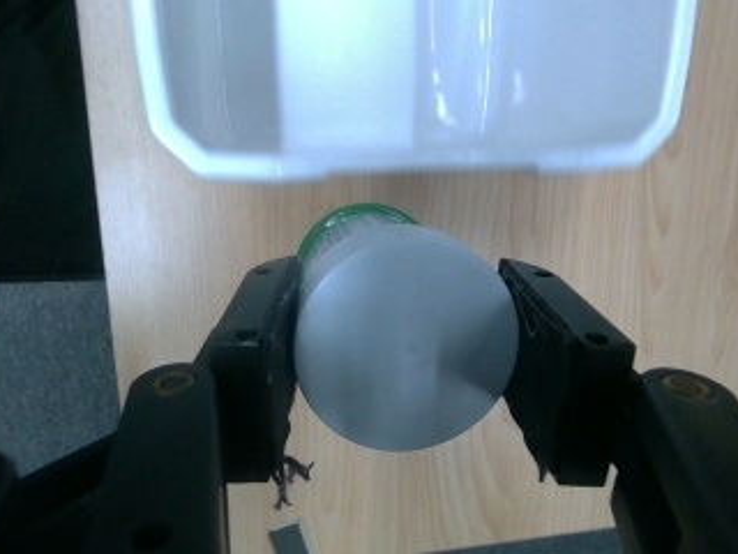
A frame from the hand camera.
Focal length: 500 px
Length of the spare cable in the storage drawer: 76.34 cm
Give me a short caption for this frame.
Gripper holding a cylindrical container over a wooden table.
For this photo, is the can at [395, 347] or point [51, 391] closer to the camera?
The can at [395, 347].
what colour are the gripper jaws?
Black
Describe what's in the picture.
A black two-jaw gripper is closed on a round container with a grey top, with a white plastic bin ahead of it on a light wood surface.
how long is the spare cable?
76.34 cm
